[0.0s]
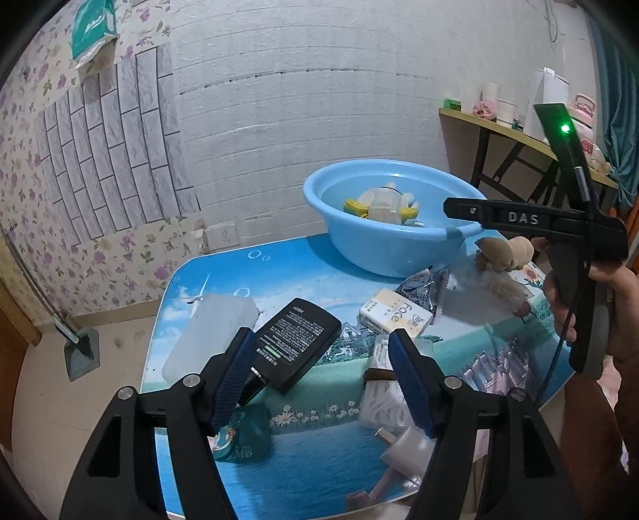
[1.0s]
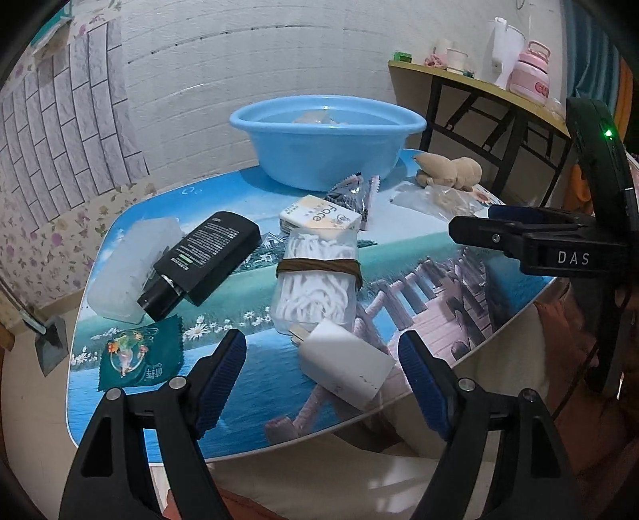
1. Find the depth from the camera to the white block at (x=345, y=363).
approx. 11.0 cm
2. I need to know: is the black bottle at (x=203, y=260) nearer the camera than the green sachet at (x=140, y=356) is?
nope
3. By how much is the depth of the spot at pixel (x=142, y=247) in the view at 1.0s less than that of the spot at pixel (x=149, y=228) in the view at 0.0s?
53.3 cm
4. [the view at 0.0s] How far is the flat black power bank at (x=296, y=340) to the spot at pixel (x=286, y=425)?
approx. 7.7 cm
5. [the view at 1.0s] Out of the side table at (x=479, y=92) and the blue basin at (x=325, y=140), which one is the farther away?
the side table
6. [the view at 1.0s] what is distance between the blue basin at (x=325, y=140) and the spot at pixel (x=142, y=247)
approx. 19.8 cm
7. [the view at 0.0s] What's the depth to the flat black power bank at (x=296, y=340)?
approx. 21.0 cm
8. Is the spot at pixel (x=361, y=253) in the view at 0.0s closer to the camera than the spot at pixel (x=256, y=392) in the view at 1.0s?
nope
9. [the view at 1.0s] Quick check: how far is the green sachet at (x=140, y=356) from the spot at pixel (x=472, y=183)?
approx. 43.0 cm
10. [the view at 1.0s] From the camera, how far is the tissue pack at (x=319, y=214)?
approx. 21.7 cm
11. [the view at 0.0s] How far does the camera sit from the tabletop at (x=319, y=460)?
approx. 14.5 cm
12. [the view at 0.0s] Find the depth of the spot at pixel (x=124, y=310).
approx. 87.0 cm
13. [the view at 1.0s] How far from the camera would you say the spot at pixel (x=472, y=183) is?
approx. 29.6 cm
